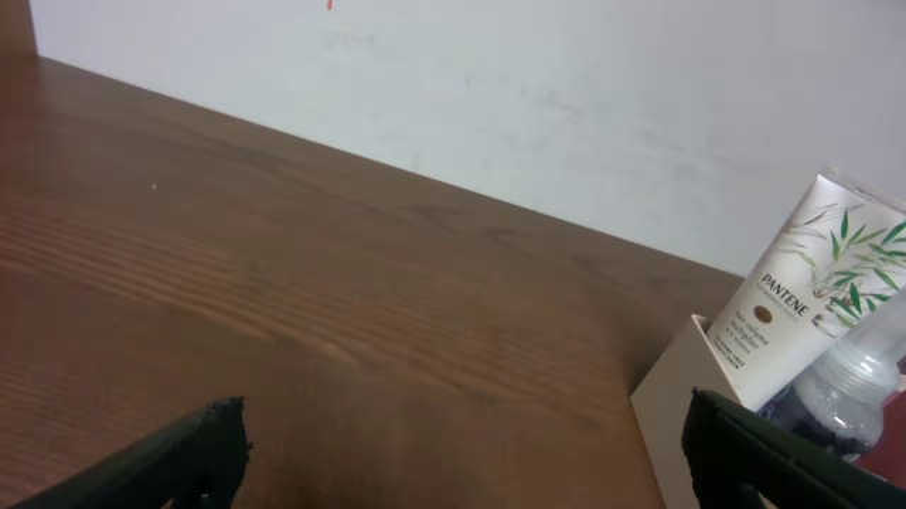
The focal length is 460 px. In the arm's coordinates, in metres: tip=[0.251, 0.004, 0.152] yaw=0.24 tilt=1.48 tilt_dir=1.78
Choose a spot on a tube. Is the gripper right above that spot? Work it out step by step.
Tube: pixel (828, 273)
Spot straight below the gripper: below the image
Gap right in the image ≈ 0.210 m
Gap up in the image ≈ 0.141 m
Image right, in the arm's axes = (cos(yaw), sin(yaw)) = (cos(0.24), sin(0.24)) = (0.971, 0.238)
Image up, in the arm's axes = (-sin(yaw), cos(yaw)) = (-0.238, 0.971)
Move = gap right · image right + gap up · image up = 0.210 · (0.971, 0.238) + 0.141 · (-0.238, 0.971) = (0.170, 0.187) m
Target = tip + move = (0.251, 0.004) + (0.170, 0.187) = (0.421, 0.191) m
Distance to move = √(0.170² + 0.187²) = 0.253 m
Lined up (within 0.02 m)? 0.253 ≥ 0.02, so no
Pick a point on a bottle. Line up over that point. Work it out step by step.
Bottle: pixel (826, 407)
Spot straight below the gripper: below the image
Gap right in the image ≈ 0.244 m
Gap up in the image ≈ 0.114 m
Image right, in the arm's axes = (cos(yaw), sin(yaw)) = (cos(0.24), sin(0.24)) = (0.971, 0.238)
Image up, in the arm's axes = (-sin(yaw), cos(yaw)) = (-0.238, 0.971)
Move = gap right · image right + gap up · image up = 0.244 · (0.971, 0.238) + 0.114 · (-0.238, 0.971) = (0.210, 0.169) m
Target = tip + move = (0.251, 0.004) + (0.210, 0.169) = (0.461, 0.173) m
Distance to move = √(0.210² + 0.169²) = 0.270 m
Already lined up (within 0.02 m)? 0.270 ≥ 0.02, so no
